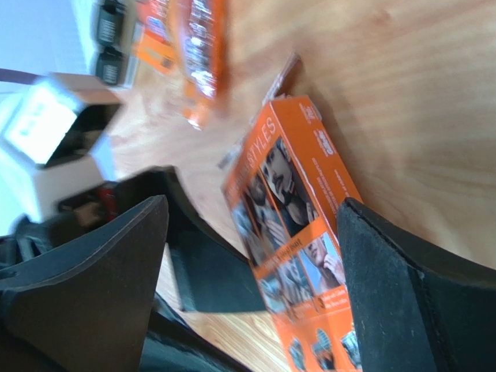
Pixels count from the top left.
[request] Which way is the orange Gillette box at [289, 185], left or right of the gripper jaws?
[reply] right
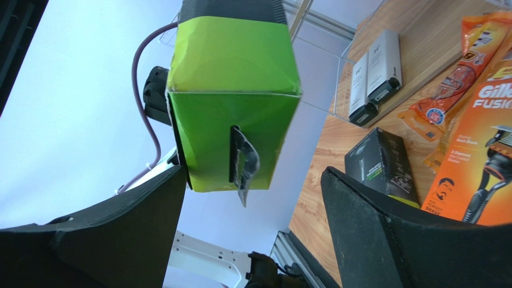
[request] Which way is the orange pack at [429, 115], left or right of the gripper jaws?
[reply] right
